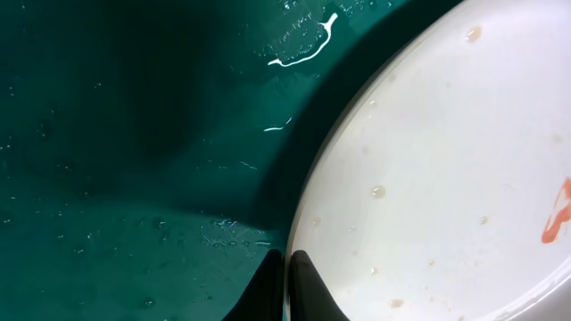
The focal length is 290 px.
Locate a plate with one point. (x=446, y=179)
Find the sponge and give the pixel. Not visible.
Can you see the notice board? No.
